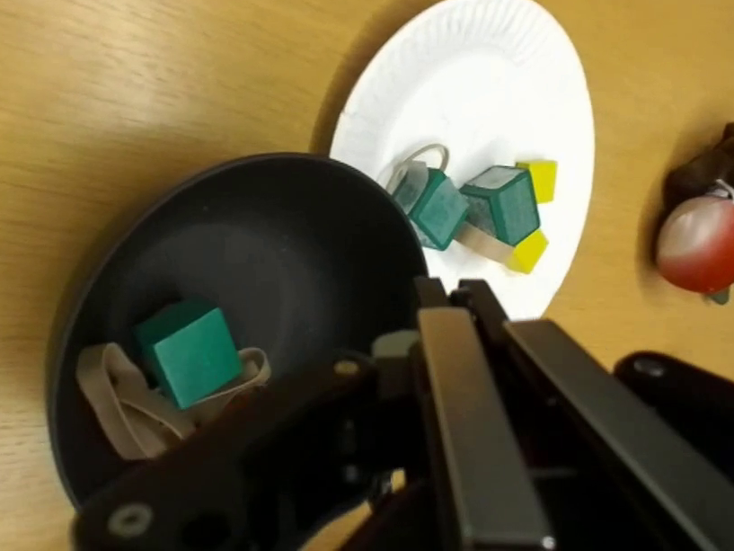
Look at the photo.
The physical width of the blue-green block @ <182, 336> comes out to 3.3 centimeters.
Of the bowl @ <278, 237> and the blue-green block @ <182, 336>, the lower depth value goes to the blue-green block.
